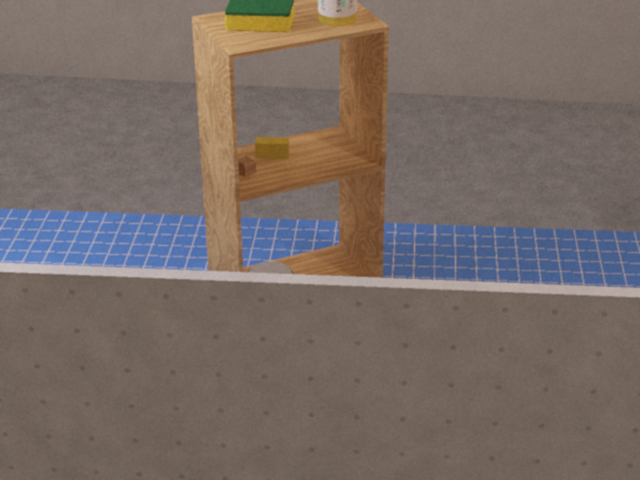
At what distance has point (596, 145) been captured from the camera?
4204 millimetres

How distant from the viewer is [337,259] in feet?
7.598

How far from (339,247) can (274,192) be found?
354mm

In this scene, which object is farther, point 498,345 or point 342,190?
point 342,190

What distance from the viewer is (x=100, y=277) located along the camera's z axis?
1510 mm

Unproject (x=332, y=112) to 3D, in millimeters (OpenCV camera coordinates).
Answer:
(45, -459, 4437)

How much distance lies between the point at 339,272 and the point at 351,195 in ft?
0.479

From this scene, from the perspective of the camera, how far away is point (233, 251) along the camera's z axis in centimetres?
208.4

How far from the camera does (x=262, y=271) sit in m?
2.218

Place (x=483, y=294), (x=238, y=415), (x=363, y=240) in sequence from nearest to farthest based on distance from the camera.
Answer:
(x=483, y=294), (x=238, y=415), (x=363, y=240)

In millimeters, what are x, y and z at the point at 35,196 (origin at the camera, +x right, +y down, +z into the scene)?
(-907, -139, 3930)

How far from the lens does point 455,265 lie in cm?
230.9

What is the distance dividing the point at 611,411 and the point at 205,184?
88.4cm

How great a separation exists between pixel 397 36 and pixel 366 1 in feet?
0.563

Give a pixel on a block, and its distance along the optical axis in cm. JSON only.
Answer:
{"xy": [272, 148], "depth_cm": 211.2}

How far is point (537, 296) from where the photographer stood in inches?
57.95

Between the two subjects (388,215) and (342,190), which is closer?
(342,190)

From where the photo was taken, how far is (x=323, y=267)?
90.26 inches
